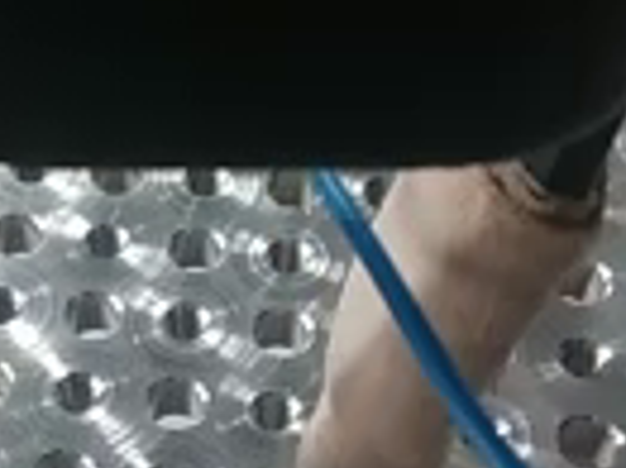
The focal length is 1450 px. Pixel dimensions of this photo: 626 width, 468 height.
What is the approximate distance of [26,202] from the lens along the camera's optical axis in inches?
8.98

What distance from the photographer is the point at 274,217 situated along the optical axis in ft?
0.752

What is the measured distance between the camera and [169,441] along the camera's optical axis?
0.663 ft

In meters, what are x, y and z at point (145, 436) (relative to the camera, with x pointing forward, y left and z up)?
(0.202, 0.023, -0.029)

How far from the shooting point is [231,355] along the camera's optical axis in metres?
0.212

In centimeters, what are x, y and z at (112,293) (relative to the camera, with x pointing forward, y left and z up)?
(21.8, 3.0, -0.9)

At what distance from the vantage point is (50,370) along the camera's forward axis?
208 mm

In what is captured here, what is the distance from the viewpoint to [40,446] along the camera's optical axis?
0.657ft

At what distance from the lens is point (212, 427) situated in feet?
0.670

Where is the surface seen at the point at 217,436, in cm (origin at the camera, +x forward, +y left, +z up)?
(20.3, 1.3, -2.8)

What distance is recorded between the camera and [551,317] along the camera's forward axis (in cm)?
22.0

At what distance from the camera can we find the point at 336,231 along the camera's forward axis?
22.8 centimetres
